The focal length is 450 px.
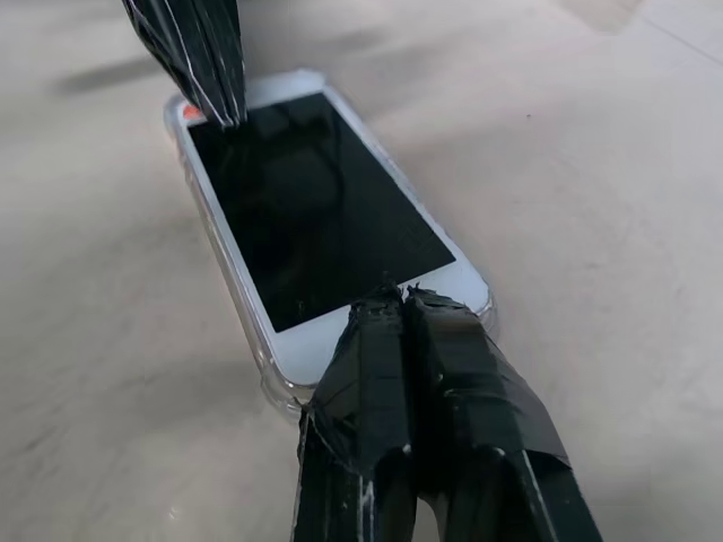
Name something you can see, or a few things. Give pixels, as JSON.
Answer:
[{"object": "clear plastic phone case", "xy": [252, 331]}]

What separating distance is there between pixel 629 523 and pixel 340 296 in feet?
0.23

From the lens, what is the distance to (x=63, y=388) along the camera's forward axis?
93mm

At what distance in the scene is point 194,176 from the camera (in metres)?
0.12

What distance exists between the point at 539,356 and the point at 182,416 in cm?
7.7

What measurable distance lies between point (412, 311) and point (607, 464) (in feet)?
0.16

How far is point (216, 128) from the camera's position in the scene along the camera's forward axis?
0.435 ft

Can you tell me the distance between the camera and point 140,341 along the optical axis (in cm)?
9.9

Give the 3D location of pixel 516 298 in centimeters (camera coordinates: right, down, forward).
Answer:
(3.9, 0.7, 10.7)

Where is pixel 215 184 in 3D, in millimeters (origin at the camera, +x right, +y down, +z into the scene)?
(-39, -24, 122)

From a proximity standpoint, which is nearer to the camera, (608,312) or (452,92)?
(608,312)

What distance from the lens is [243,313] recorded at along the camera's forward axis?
0.10 metres

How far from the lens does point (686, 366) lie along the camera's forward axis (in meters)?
0.10

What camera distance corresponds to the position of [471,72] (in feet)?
0.53

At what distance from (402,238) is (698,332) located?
2.85 inches

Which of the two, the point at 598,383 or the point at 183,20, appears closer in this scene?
the point at 598,383

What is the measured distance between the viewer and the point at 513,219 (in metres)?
0.12
